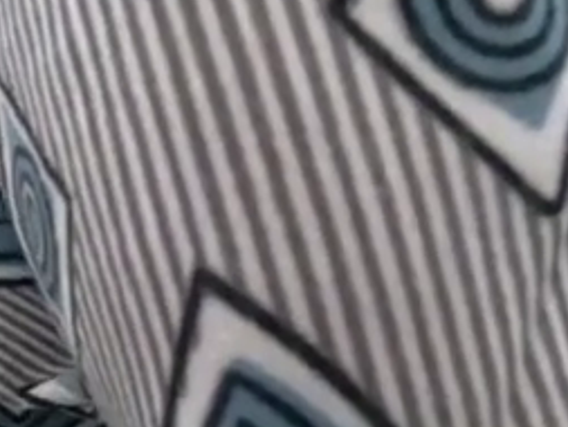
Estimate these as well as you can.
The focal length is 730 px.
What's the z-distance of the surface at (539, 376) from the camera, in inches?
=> 2.5 in.
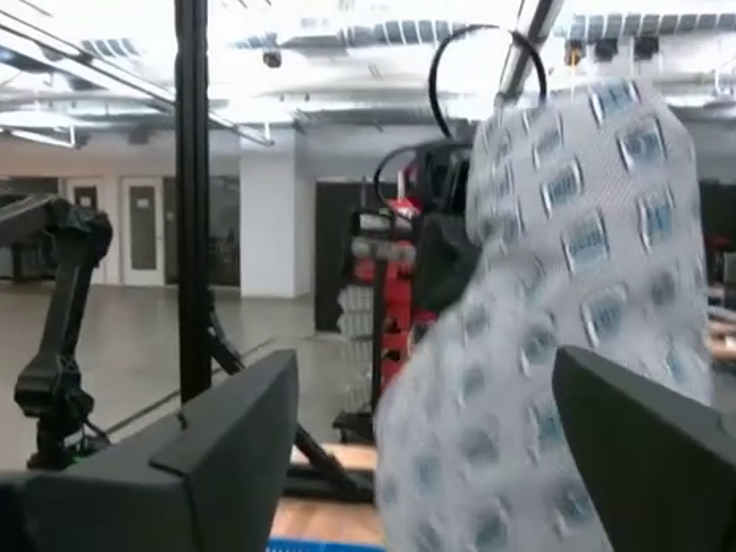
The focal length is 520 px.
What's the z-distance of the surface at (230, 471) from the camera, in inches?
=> 2.7 in.
